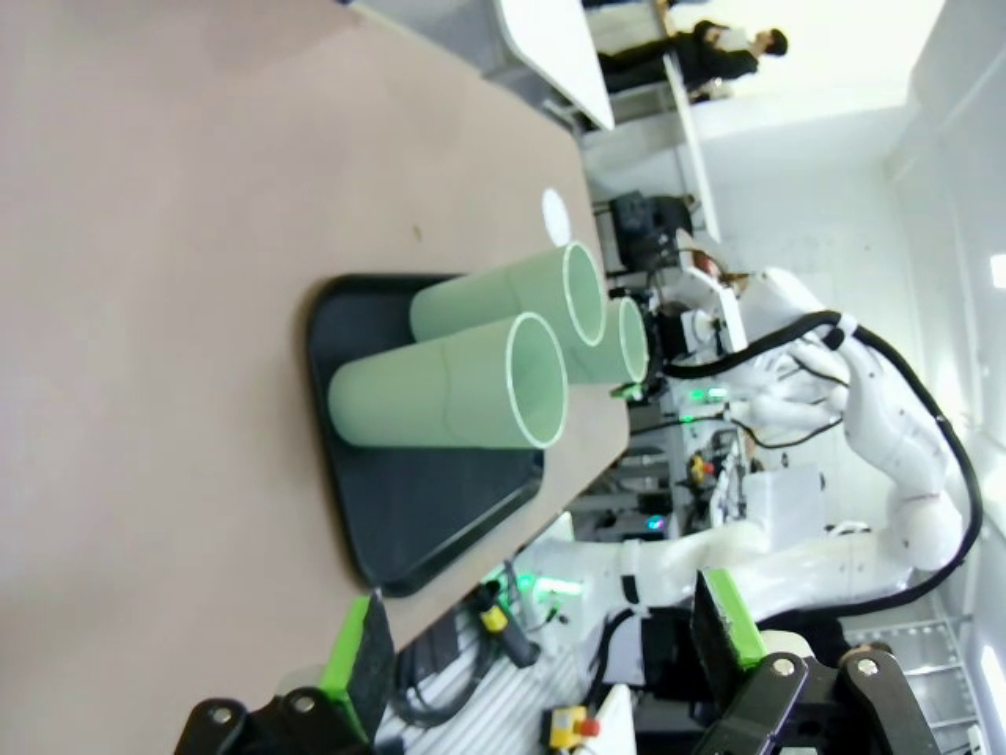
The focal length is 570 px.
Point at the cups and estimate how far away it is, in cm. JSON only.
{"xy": [448, 390], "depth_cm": 34.8}
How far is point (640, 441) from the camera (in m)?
2.185
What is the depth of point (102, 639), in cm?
23.3
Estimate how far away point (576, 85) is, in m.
1.084
